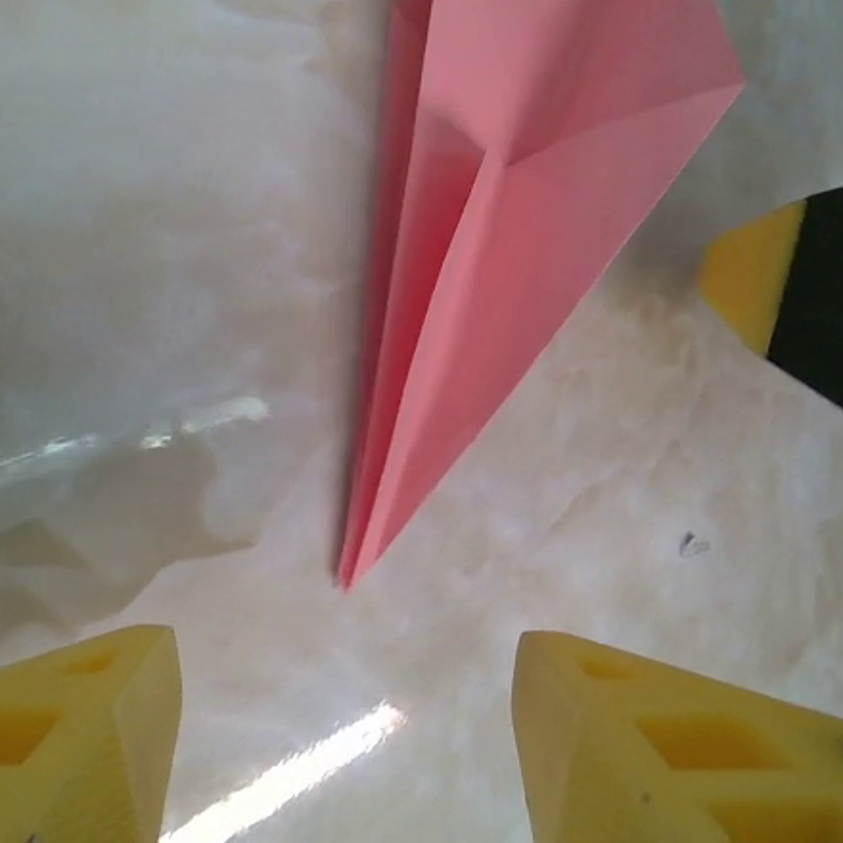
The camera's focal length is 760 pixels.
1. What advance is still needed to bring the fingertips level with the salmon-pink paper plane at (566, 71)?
~14.3 centimeters
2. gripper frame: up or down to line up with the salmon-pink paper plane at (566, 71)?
up
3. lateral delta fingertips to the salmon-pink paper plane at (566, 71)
right: 5.6 centimeters
